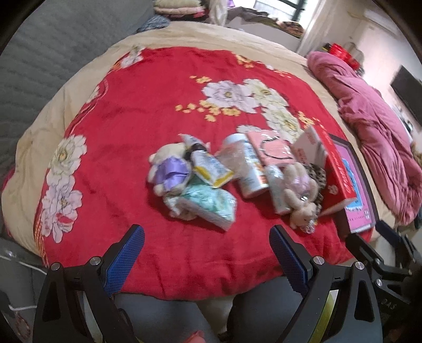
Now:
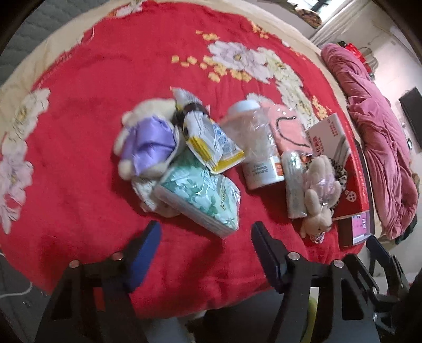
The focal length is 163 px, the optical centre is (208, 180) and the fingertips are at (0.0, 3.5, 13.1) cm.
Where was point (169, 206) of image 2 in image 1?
[189, 212]
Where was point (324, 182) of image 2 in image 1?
[298, 182]
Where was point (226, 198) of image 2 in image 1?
[224, 202]
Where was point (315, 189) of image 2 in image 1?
[291, 188]
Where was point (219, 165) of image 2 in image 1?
[216, 182]
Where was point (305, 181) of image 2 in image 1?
[283, 184]
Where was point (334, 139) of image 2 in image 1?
[312, 146]
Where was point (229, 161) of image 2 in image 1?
[223, 179]
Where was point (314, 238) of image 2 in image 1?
[305, 228]
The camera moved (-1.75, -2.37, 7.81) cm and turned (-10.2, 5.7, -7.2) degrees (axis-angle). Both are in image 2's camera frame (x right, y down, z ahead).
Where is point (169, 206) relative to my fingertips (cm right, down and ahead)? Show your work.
In image 1: (189, 212)
Lens distortion: small
Corrected for the turn = (189, 212) rotated by (10.2, -5.7, 7.2) degrees = (171, 179)
Disparity in y = 179 - 206 = -27 px
Pixels from centre = 179 - 180 = -1 px
Depth = (focal length · move down - pixels from centre · move ahead) / disparity = (163 · (-2.37) - (-1) · 7.81) / (-27) = (-386.31 - (-7.81)) / (-27) = -378.5 / (-27) = 14.0 cm
Right of the camera = (x - centre x) · depth / focal length = (169 - 208) · 14.0 / 163 = -3.3 cm
Down from the camera = (y - centre y) · depth / focal length = (206 - 180) · 14.0 / 163 = 2.2 cm
Offset = (right, down, depth) - fingertips = (-3.3, 2.2, 14.0) - (0.0, 3.5, 13.1) = (-3.3, -1.3, 0.9) cm
Would the fingertips close on that exact spot? maybe
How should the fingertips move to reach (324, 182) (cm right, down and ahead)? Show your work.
In image 1: (298, 182)
Lens distortion: too large to triangulate
Estimated depth ≈ 14.8 cm
Right of the camera ≈ 13.0 cm
Down from the camera ≈ 0.2 cm
Offset = (right, down, depth) - fingertips = (13.0, 0.2, 14.8) - (0.0, 3.5, 13.1) = (13.0, -3.3, 1.7) cm
Would the fingertips close on that exact spot? no
